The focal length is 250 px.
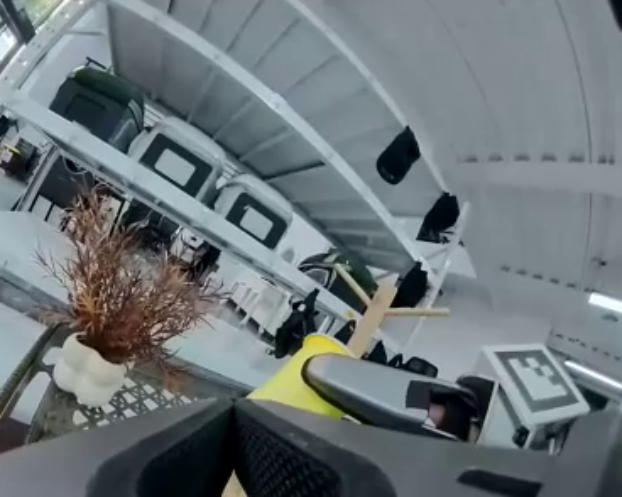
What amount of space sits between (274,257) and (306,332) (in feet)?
0.92

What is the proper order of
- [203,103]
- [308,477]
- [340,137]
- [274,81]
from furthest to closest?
[340,137] → [274,81] → [203,103] → [308,477]

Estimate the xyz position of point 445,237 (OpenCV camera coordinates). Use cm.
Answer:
(231.2, -21.2, 445.4)

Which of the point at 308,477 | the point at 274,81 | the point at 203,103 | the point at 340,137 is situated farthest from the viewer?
the point at 340,137

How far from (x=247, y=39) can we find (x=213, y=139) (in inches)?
19.90

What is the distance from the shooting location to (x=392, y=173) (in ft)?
3.54

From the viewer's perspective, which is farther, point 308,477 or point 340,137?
point 340,137

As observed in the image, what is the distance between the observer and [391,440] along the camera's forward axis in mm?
72

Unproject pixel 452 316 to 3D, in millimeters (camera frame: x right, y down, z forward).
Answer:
(2579, 1149, 4514)

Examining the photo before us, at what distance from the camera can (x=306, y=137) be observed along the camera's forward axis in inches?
32.76

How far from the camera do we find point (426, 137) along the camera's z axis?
2149 millimetres

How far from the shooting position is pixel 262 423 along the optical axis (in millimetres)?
80

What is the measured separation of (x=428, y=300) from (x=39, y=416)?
162.4 cm

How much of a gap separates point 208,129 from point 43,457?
1.33 metres

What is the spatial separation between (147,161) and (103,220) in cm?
59.7

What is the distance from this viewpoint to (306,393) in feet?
0.51

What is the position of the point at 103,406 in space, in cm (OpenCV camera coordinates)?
(-28.0, 22.8, 23.9)

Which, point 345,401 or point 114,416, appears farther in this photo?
point 114,416

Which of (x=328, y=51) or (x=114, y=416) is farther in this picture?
(x=328, y=51)

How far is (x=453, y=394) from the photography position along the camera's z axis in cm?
13.9

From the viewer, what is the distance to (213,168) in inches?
31.79

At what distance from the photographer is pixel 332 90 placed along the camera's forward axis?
3.744ft

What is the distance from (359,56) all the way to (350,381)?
209.2 cm
